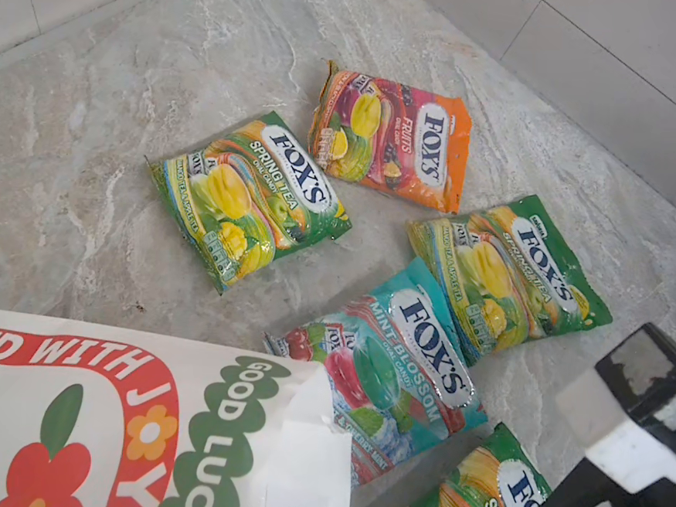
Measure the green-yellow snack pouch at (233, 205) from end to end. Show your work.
True size ≈ 13.9 cm
Opposite edges: (181, 230), (317, 166)
Size in pixels = √((317 - 181)² + (230 - 166)²) = 150 px
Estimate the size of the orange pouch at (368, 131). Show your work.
True size ≈ 16.2 cm
Opposite edges: (315, 115), (466, 160)
Size in pixels = √((466 - 315)² + (160 - 115)²) = 158 px
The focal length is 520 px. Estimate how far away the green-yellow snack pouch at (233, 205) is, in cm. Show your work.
Distance = focal length · true size / size in pixels = 520 · 13.9 / 150 = 48.2 cm
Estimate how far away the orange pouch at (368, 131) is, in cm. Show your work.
Distance = focal length · true size / size in pixels = 520 · 16.2 / 158 = 53.3 cm
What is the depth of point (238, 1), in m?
0.605
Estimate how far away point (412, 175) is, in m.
0.501
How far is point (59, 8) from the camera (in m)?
0.555
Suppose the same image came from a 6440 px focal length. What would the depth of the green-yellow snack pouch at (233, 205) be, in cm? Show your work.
Distance = focal length · true size / size in pixels = 6440 · 13.9 / 150 = 596.8 cm
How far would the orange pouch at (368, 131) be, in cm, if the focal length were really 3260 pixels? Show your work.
Distance = focal length · true size / size in pixels = 3260 · 16.2 / 158 = 334.3 cm
